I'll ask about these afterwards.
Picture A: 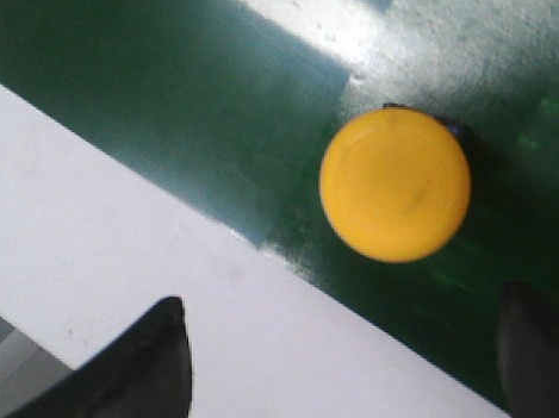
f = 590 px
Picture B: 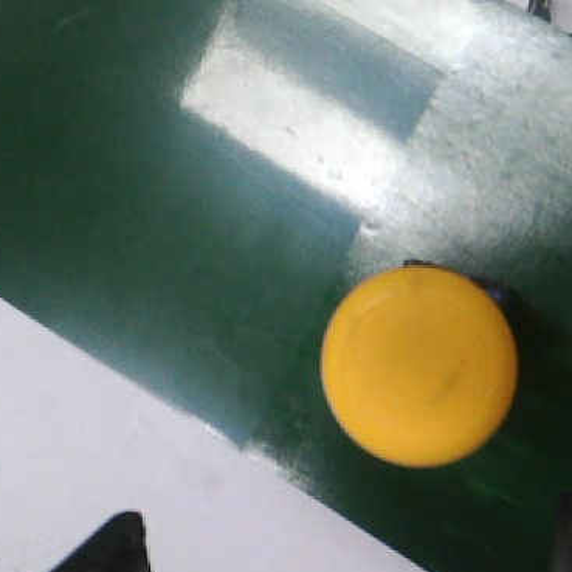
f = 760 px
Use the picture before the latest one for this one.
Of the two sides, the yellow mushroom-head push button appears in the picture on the right.
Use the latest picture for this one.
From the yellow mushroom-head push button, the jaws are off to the left as seen in the photo.
